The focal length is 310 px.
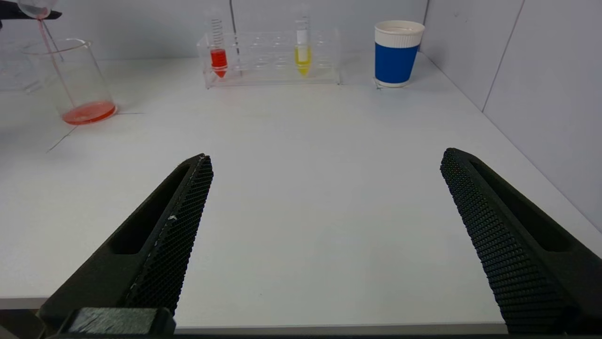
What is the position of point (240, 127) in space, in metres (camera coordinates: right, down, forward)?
(-0.087, -0.064, 0.428)

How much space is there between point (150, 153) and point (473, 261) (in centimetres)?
37.3

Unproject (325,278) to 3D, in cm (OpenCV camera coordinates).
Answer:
(1.7, 8.3, 24.2)

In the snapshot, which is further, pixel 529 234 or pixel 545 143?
pixel 545 143

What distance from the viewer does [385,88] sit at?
0.518 metres

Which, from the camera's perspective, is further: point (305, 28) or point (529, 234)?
point (305, 28)

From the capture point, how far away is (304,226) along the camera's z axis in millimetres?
285

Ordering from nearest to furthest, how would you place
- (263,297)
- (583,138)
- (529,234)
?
(529,234), (263,297), (583,138)

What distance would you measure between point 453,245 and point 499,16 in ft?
1.058

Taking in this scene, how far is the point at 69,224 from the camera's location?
29.6 centimetres

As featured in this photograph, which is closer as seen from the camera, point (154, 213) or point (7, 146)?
point (154, 213)

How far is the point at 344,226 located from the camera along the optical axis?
0.284 metres

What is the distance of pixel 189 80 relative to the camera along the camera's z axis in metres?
0.571

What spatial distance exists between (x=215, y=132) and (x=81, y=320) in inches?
15.03

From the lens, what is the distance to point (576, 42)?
28.9cm

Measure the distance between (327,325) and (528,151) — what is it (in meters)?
0.315

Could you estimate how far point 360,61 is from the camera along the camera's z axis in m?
0.621

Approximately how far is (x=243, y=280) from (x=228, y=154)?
0.591 ft

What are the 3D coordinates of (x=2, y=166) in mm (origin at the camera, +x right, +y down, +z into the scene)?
(-369, -9, 374)

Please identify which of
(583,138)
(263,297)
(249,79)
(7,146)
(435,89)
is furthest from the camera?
(249,79)

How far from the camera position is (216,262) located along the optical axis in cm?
25.7

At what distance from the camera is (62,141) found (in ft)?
1.362

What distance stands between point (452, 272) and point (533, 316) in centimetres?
18.6
